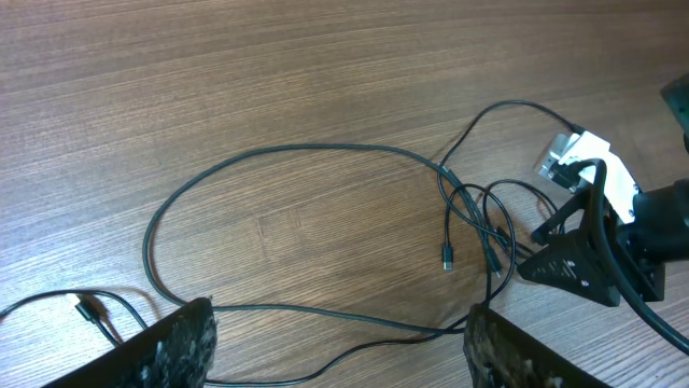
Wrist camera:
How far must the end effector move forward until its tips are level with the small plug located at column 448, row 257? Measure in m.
0.219
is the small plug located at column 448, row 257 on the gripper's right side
Yes
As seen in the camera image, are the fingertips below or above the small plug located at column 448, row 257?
Below
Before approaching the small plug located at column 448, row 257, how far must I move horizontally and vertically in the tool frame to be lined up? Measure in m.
0.105 right, 0.140 down
